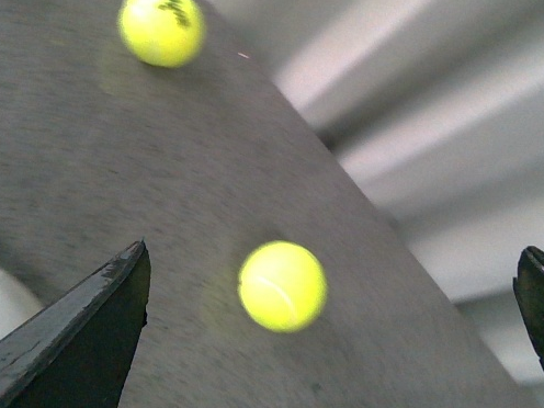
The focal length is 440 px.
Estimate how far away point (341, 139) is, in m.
0.55
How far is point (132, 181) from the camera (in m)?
0.35
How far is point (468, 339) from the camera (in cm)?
53.9
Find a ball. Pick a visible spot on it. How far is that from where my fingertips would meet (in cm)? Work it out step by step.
Where the fingertips would meet: at (325, 257), depth ~ 10.0 cm
Ball: at (160, 21), depth ~ 36.0 cm
Forward = object depth - fingertip depth = 36.0 - 10.0 = 26.0 cm
Right of the fingertips ~ -11.6 cm
Down from the fingertips ~ -13.6 cm
Total distance = sqrt(forward**2 + right**2 + down**2) = sqrt(26.0**2 + (-11.6)**2 + (-13.6)**2) = 31.6 cm
